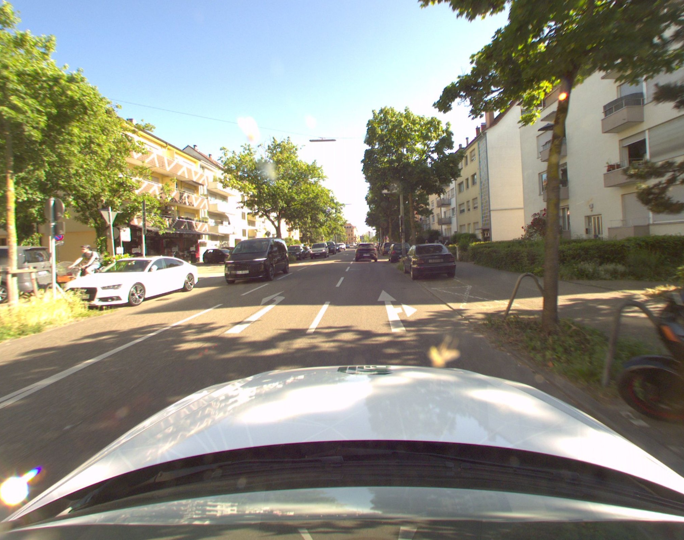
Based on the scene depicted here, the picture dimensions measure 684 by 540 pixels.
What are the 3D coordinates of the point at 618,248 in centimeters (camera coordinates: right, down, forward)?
(934, -70, 1052)

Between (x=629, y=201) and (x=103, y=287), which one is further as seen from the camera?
(x=629, y=201)

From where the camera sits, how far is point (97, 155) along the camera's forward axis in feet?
28.7

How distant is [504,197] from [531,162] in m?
7.21

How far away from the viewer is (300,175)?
31.2m

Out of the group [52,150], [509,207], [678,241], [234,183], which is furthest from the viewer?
[509,207]

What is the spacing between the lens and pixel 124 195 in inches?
883

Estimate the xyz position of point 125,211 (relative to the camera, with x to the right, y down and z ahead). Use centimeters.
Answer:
(-1494, -409, 2342)

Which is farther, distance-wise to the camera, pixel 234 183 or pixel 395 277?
pixel 234 183

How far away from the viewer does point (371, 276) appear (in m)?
14.4

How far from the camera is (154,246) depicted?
31806 millimetres

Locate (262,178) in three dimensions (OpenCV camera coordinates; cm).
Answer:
(-743, -857, 3083)

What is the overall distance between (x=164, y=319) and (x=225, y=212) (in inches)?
1521

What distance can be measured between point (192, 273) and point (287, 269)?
18.4 ft

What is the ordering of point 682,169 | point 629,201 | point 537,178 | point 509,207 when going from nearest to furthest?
point 682,169 → point 629,201 → point 537,178 → point 509,207

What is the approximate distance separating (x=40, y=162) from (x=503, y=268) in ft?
53.2

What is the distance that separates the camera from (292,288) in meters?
11.2

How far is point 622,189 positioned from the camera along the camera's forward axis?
15.9 meters

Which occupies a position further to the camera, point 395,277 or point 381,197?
point 381,197

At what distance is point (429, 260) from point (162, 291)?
930 cm

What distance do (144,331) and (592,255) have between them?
13.1 metres

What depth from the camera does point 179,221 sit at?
32.5 metres

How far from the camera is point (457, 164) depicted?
15.4 meters
